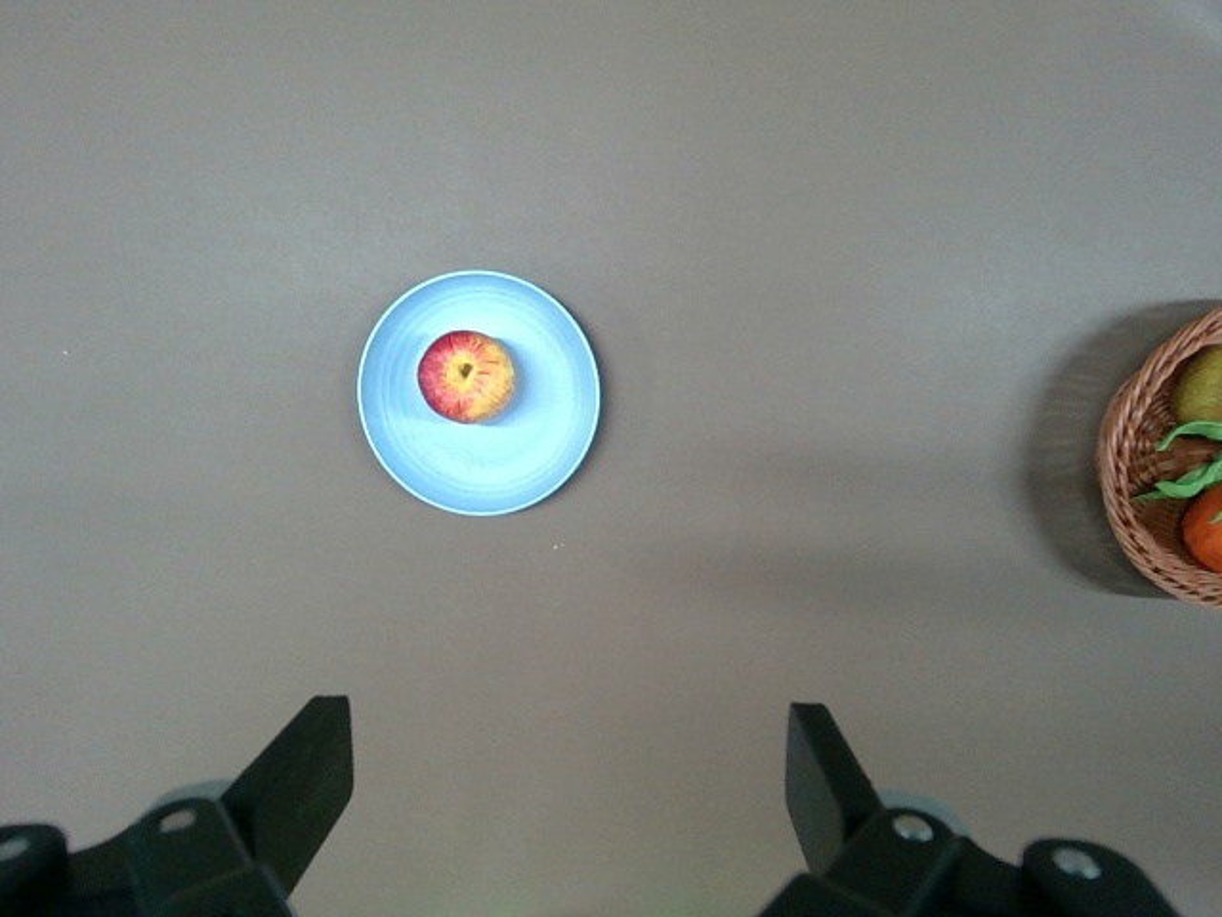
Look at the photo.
The physical width of the plate comes out to 19.8 centimetres.
The apple is roughly 7.2 centimetres across.
